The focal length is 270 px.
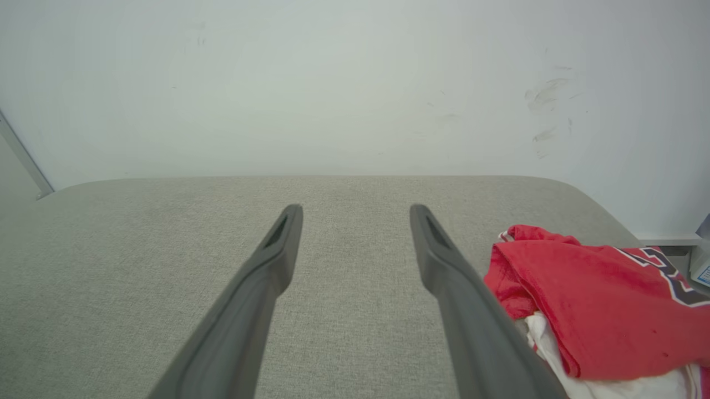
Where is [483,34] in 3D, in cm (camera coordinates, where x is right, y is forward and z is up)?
(25.5, 52.5, 32.3)

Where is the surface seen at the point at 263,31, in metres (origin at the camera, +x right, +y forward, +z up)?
(-0.189, 0.560, 0.348)

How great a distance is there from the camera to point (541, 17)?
1.641ft

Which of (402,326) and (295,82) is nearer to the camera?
(402,326)

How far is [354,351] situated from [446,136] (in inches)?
20.88

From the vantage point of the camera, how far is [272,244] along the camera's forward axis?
0.086 m

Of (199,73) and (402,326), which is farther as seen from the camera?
(199,73)

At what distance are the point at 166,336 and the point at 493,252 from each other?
0.346m

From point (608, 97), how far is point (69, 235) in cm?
103.0

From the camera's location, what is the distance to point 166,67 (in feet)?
2.018

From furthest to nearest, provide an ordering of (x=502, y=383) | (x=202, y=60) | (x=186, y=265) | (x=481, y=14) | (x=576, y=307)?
1. (x=202, y=60)
2. (x=481, y=14)
3. (x=186, y=265)
4. (x=576, y=307)
5. (x=502, y=383)

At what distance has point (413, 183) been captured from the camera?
479mm

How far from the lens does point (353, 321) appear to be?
0.832 ft

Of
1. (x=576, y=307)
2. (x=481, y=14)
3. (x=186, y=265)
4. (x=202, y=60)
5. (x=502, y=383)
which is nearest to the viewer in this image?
(x=502, y=383)

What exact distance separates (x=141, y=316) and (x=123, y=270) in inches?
3.58

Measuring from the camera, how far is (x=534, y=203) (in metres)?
0.411

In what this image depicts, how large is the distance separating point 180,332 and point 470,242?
0.330 meters

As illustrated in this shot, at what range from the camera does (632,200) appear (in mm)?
659

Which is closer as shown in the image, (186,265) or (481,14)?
(186,265)

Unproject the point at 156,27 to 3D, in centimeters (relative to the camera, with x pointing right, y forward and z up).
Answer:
(-43.5, 57.4, 37.4)

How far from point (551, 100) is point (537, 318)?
20.88 inches

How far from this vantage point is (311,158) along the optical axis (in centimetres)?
69.1

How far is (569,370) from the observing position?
0.198 meters
